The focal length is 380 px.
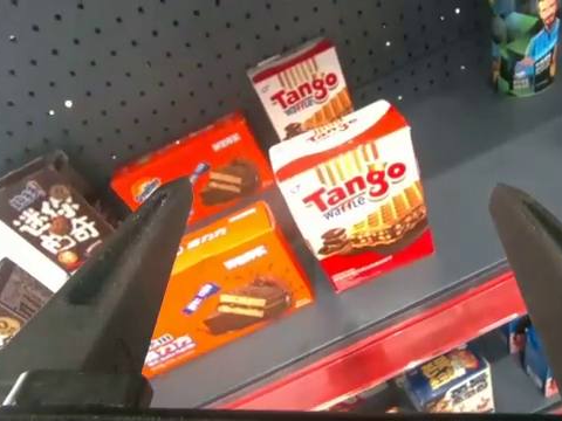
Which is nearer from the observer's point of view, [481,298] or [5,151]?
[481,298]

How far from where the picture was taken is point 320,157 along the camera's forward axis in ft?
0.862

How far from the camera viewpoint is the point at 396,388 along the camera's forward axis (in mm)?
654

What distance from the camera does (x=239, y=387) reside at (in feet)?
1.038

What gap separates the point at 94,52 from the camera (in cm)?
42.2

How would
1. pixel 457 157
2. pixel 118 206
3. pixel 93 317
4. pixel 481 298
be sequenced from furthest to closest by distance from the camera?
pixel 118 206
pixel 457 157
pixel 481 298
pixel 93 317

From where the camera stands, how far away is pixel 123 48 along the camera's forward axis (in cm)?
42.6

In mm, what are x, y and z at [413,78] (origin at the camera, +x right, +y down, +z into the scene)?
(181, -180, 513)

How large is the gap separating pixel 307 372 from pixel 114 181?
0.314 metres

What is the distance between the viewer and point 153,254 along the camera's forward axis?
0.329 feet

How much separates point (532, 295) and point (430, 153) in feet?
1.209

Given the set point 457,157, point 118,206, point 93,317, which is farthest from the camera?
point 118,206

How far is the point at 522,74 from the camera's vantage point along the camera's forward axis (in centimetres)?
42.6

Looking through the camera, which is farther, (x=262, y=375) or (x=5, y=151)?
(x=5, y=151)

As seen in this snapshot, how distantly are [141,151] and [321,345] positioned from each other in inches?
13.19

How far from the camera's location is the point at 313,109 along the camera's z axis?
1.493 feet

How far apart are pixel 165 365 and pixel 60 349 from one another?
1.028 ft

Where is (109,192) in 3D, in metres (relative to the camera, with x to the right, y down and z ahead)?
(-0.223, -0.024, 0.520)

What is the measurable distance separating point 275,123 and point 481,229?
0.254 m

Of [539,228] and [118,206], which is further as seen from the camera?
[118,206]

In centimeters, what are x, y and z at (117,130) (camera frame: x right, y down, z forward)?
(-19.6, -9.7, 48.0)

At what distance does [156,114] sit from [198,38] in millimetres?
104

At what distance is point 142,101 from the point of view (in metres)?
0.464
